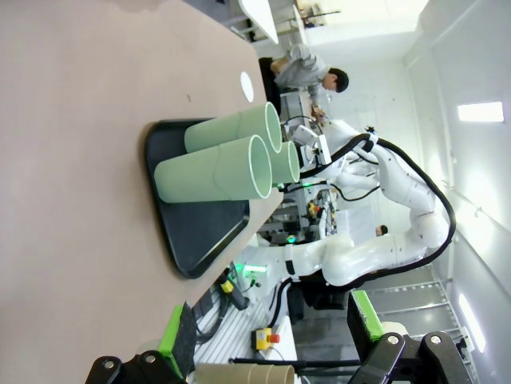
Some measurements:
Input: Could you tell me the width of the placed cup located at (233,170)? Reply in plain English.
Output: From the image, the width of the placed cup located at (233,170) is estimated at 7.1 cm.
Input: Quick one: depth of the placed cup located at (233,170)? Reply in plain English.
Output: The distance from the camera to the placed cup located at (233,170) is 35.5 cm.
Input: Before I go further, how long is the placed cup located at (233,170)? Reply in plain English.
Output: In the real world, the longest dimension of the placed cup located at (233,170) is about 17.3 cm.
